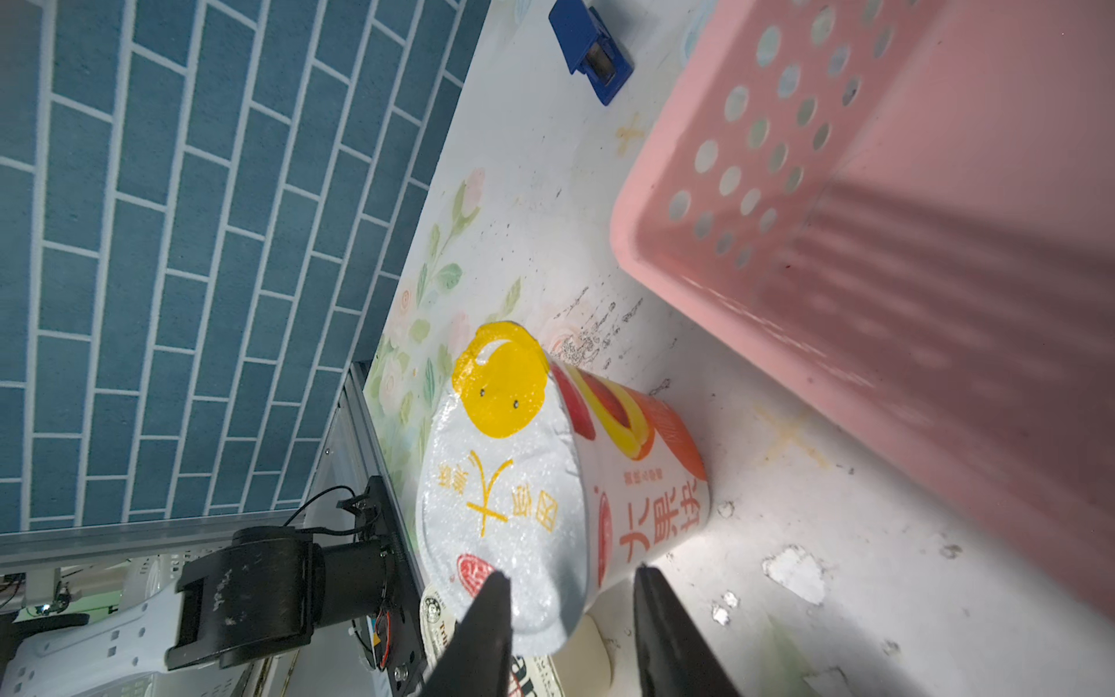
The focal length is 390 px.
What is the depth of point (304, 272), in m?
0.491
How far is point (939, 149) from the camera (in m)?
0.132
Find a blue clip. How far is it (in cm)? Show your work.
Position in the image: (590, 49)
Edge pixels: (566, 62), (610, 34)
Span in pixels = sqrt((610 - 566)^2 + (62 - 34)^2) = 52 px
Real span: about 3.2 cm
Depth = focal length * real span / span in pixels = 390 * 3.2 / 52 = 24.0 cm
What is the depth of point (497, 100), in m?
0.366
